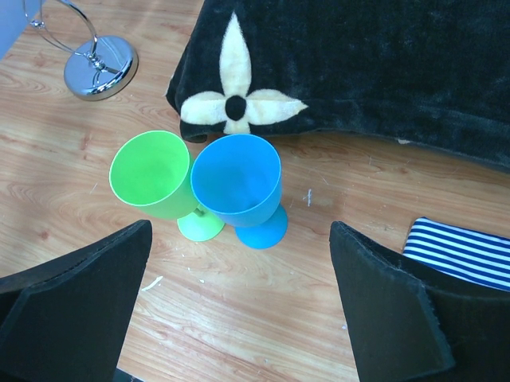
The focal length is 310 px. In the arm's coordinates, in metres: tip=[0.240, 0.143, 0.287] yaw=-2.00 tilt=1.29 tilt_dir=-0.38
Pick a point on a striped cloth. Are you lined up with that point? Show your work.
Striped cloth: pixel (473, 256)
Where the gripper would land, going straight down: (283, 290)
Error right in the picture ≈ 0.228 m
Error up in the picture ≈ 0.032 m
Picture right, in the arm's axes = (cos(yaw), sin(yaw)) = (cos(-2.00), sin(-2.00)) = (-0.416, -0.909)
Picture up, in the arm's axes = (-sin(yaw), cos(yaw)) = (0.909, -0.416)
Move = error right * picture right + error up * picture up = 0.228 * (-0.416, -0.909) + 0.032 * (0.909, -0.416) = (-0.066, -0.221) m
Goal = tip + move = (0.240, 0.143) + (-0.066, -0.221) = (0.174, -0.078) m
Length of the move = sqrt((-0.066)^2 + (-0.221)^2) = 0.231 m
Lined up (within 0.02 m)? 0.231 >= 0.02, so no
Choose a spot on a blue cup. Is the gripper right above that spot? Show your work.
Blue cup: pixel (236, 173)
Where the gripper would land, going straight down: (283, 290)
Error right in the picture ≈ -0.040 m
Error up in the picture ≈ 0.116 m
Picture right, in the arm's axes = (cos(yaw), sin(yaw)) = (cos(-2.00), sin(-2.00)) = (-0.416, -0.909)
Picture up, in the arm's axes = (-sin(yaw), cos(yaw)) = (0.909, -0.416)
Move = error right * picture right + error up * picture up = -0.040 * (-0.416, -0.909) + 0.116 * (0.909, -0.416) = (0.122, -0.012) m
Goal = tip + move = (0.240, 0.143) + (0.122, -0.012) = (0.362, 0.131) m
Length of the move = sqrt(0.122^2 + (-0.012)^2) = 0.123 m
Lined up (within 0.02 m)? 0.123 >= 0.02, so no
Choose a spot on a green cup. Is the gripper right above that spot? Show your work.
Green cup: pixel (151, 167)
Where the gripper would land, going straight down: (283, 290)
Error right in the picture ≈ -0.136 m
Error up in the picture ≈ 0.125 m
Picture right, in the arm's axes = (cos(yaw), sin(yaw)) = (cos(-2.00), sin(-2.00)) = (-0.416, -0.909)
Picture up, in the arm's axes = (-sin(yaw), cos(yaw)) = (0.909, -0.416)
Move = error right * picture right + error up * picture up = -0.136 * (-0.416, -0.909) + 0.125 * (0.909, -0.416) = (0.170, 0.072) m
Goal = tip + move = (0.240, 0.143) + (0.170, 0.072) = (0.410, 0.215) m
Length of the move = sqrt(0.170^2 + 0.072^2) = 0.185 m
Lined up (within 0.02 m)? 0.185 >= 0.02, so no
